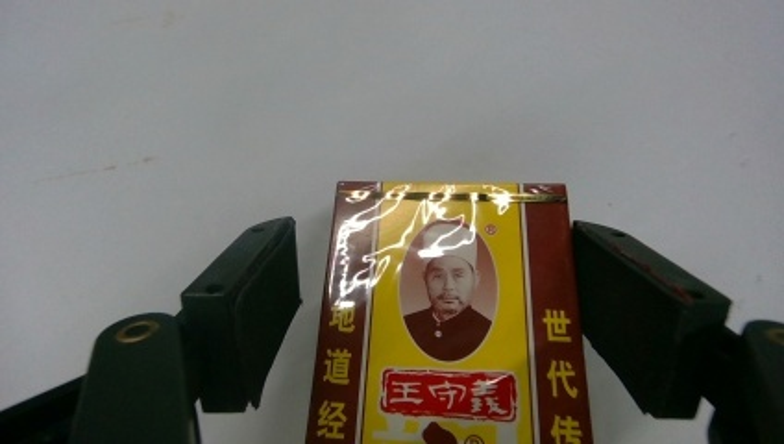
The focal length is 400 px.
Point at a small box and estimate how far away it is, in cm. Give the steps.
Position in the image: (450, 363)
Edges: (322, 312), (577, 312)
Apparent size = 577 - 322 = 255 px
Actual size ≈ 5.7 cm
Depth = focal length × actual size / apparent size = 400 × 5.7 / 255 = 8.9 cm
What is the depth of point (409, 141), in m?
0.137
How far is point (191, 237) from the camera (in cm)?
13.0
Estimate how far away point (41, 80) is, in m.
0.162
